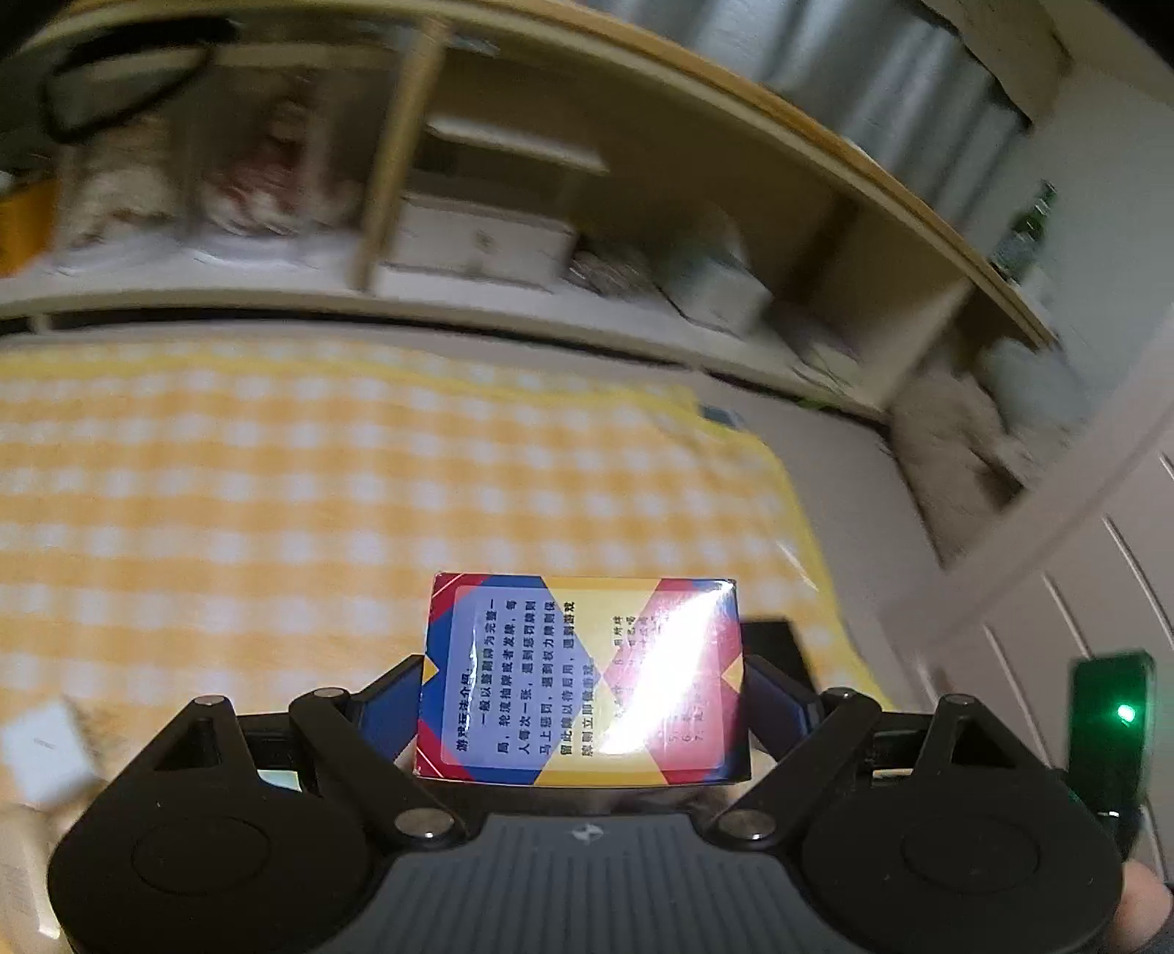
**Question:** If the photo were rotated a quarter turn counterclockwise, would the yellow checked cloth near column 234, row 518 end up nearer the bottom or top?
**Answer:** Bottom

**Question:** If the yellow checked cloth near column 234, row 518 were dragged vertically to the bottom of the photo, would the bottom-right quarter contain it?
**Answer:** No

